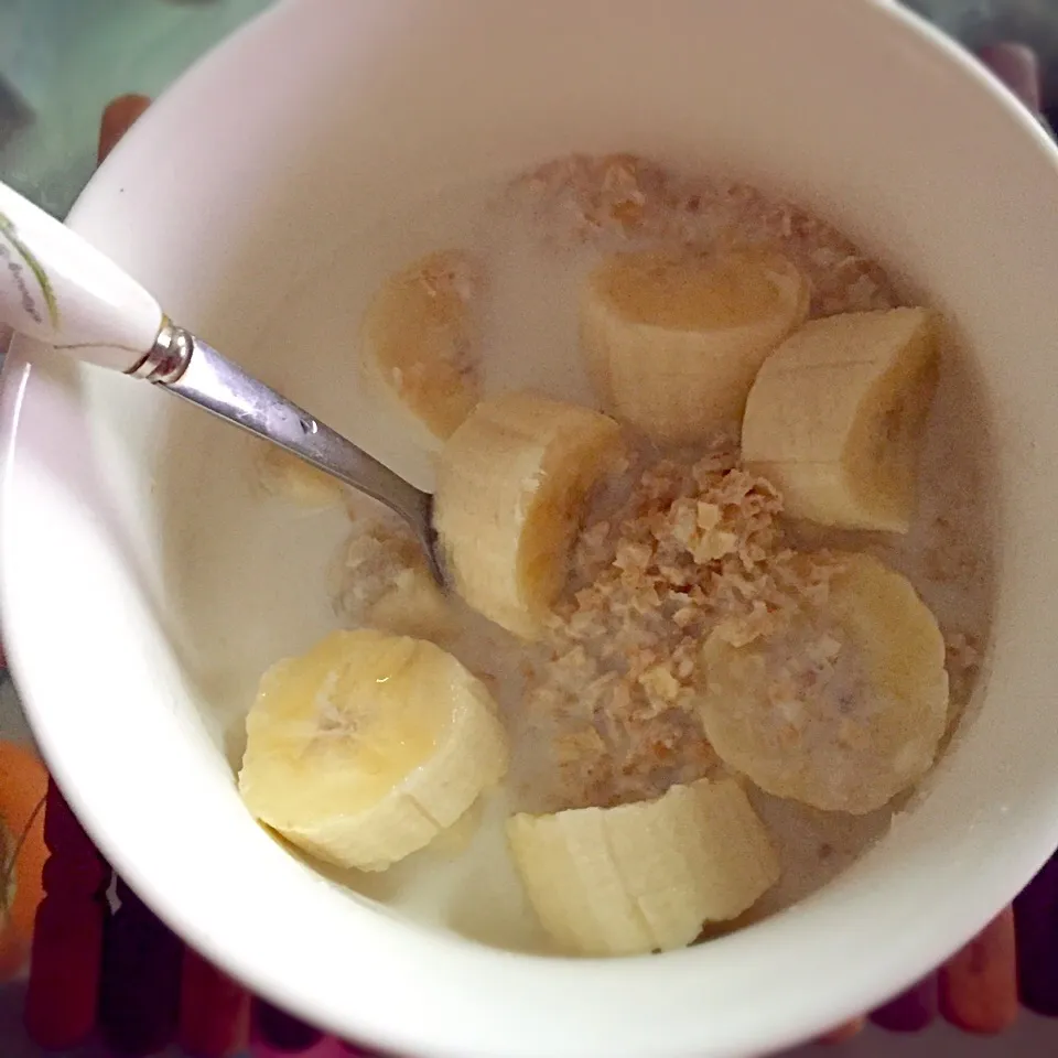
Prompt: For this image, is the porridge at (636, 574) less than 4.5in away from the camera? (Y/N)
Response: N.

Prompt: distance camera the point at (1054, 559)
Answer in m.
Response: It's roughly 0.221m from the lens.

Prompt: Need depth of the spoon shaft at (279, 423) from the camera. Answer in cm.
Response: It's roughly 22.8cm from the lens.

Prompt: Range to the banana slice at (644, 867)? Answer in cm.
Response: About 22.4cm from the camera.

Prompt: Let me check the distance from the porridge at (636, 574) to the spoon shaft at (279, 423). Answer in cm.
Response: Just about 5.0cm.

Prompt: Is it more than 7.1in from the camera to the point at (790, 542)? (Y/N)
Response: Y.

